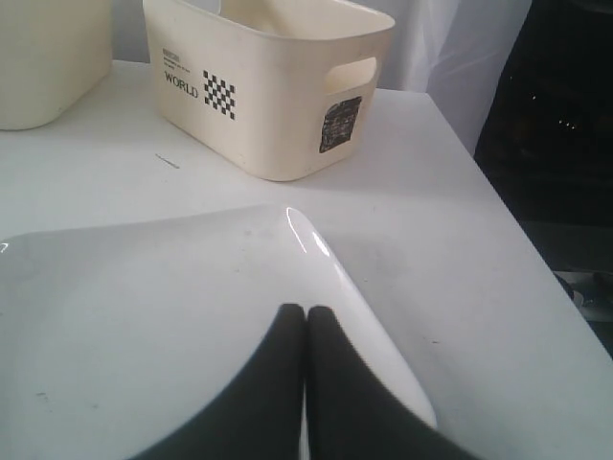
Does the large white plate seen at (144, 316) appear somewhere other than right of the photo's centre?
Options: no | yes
yes
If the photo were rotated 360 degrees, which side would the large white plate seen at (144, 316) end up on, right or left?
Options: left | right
left
